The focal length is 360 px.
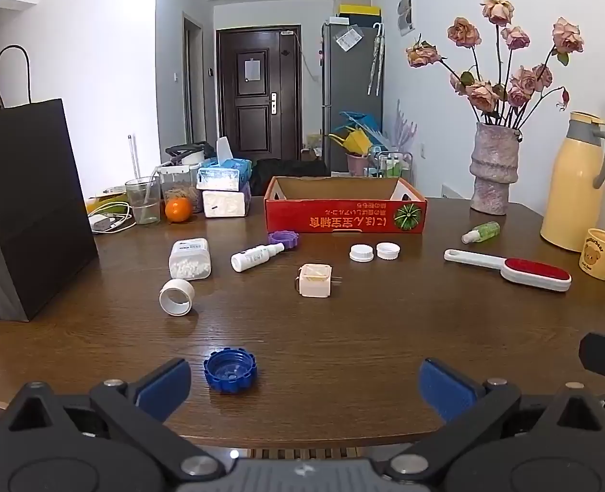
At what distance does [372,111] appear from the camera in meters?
3.138

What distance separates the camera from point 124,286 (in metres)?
0.520

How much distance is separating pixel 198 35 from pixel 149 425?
462.0 cm

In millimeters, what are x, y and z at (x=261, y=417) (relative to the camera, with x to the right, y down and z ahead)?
(-37, 152, 294)

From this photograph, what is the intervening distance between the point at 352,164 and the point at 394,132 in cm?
48.8

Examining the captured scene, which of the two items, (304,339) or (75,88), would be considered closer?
(304,339)

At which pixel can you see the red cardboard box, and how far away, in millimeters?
(346, 214), 692 millimeters

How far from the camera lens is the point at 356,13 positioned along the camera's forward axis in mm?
2855

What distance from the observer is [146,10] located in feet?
7.567

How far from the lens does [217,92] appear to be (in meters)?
4.564

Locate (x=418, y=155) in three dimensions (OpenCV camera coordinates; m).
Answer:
(0.753, -0.597, 2.217)

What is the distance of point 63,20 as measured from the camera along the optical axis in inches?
88.11

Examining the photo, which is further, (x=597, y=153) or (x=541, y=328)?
(x=597, y=153)

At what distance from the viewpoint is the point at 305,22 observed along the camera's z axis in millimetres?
4173

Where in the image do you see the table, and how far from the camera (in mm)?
[356, 337], 403 mm

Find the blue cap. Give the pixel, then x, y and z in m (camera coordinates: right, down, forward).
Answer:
(231, 370), at (-0.072, 0.124, 0.340)

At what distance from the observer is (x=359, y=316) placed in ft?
1.452

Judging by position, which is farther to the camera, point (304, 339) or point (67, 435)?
point (304, 339)

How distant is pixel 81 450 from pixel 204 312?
41.3 centimetres

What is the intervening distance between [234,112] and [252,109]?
0.255m
